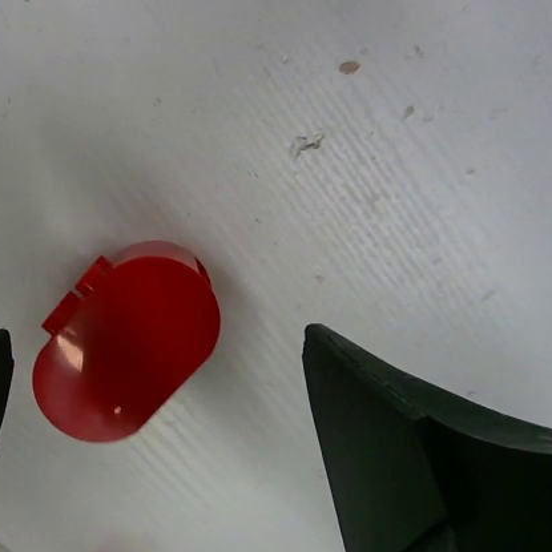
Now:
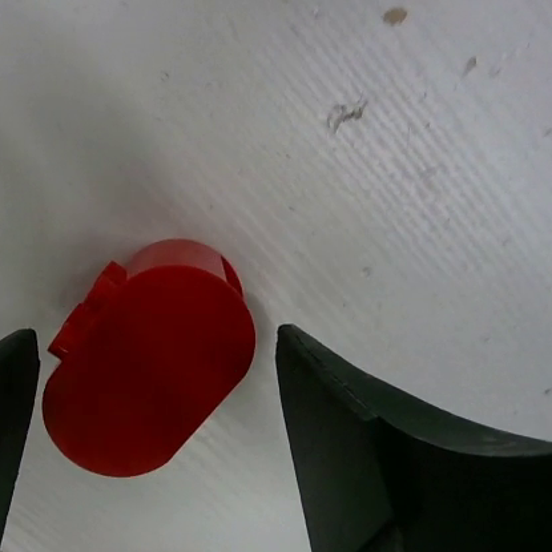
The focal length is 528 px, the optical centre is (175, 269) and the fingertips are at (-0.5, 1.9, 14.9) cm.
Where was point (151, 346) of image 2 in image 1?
[132, 326]
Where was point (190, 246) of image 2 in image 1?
[170, 246]
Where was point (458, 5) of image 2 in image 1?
[400, 63]
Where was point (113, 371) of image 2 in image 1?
[97, 347]
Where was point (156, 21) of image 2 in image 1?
[153, 56]
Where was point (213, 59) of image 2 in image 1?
[198, 90]
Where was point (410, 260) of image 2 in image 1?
[356, 271]
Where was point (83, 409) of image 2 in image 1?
[69, 379]
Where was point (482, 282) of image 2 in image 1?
[416, 294]
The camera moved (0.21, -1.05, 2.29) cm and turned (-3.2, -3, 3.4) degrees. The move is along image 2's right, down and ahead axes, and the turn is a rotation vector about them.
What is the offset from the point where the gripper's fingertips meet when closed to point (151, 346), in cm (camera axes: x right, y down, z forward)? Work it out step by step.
In image 1: (132, 326)
Lens distortion: small
Without the rotation = (132, 326) rotated by (3.2, 3, -3.4) degrees = (162, 298)
Parallax in y = 298 − 346 = -48 px
Pixels from centre = 298 − 269 = 29 px
Depth = (focal length × move down − pixels from centre × move ahead) ÷ parallax = (528 × (-1.05) − 29 × 2.29) ÷ (-48) = (-554.4 − 66.41) ÷ (-48) = -620.81 ÷ (-48) = 12.9 cm
Right of the camera = (x − centre x) × depth ÷ focal length = (151 − 175) × 12.9 ÷ 528 = -0.6 cm
Down from the camera = (y − centre y) × depth ÷ focal length = (346 − 269) × 12.9 ÷ 528 = 1.9 cm
Offset = (right, down, depth) − fingertips = (-0.6, 1.9, 12.9) − (-0.5, 1.9, 14.9) = (-0.1, 0.0, -2.0) cm
If I closed now, would that point be between the fingertips? maybe
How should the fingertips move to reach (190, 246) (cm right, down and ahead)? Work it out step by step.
In image 1: (170, 246)
Lens distortion: small
Without the rotation = (170, 246) rotated by (3.2, 3, -3.4) degrees = (195, 216)
Parallax in y = 216 − 246 = -30 px
Pixels from centre = 216 − 269 = -53 px
Depth = (focal length × move down − pixels from centre × move ahead) ÷ parallax = (528 × (-1.05) − (-53) × 2.29) ÷ (-30) = (-554.4 − (-121.37)) ÷ (-30) = -433.03 ÷ (-30) = 14.4 cm
Right of the camera = (x − centre x) × depth ÷ focal length = (190 − 175) × 14.4 ÷ 528 = 0.4 cm
Down from the camera = (y − centre y) × depth ÷ focal length = (246 − 269) × 14.4 ÷ 528 = -0.6 cm
Offset = (right, down, depth) − fingertips = (0.4, -0.6, 14.4) − (-0.5, 1.9, 14.9) = (0.9, -2.5, -0.5) cm
If I closed now, would that point be between the fingertips? no
